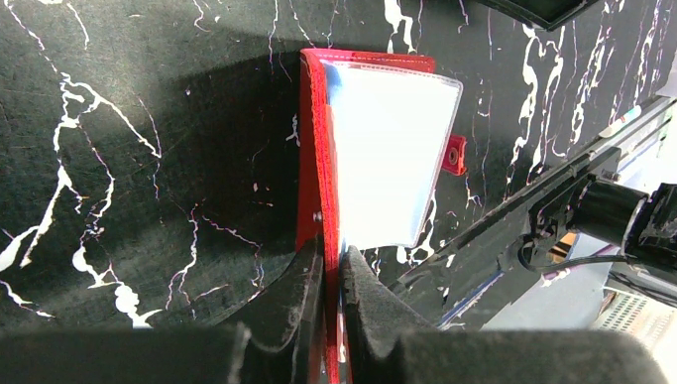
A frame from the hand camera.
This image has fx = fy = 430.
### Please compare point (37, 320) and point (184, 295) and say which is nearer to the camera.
point (37, 320)

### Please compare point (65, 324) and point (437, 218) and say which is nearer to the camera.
point (65, 324)

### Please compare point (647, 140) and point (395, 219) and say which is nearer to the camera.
point (395, 219)

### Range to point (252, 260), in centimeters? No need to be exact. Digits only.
21

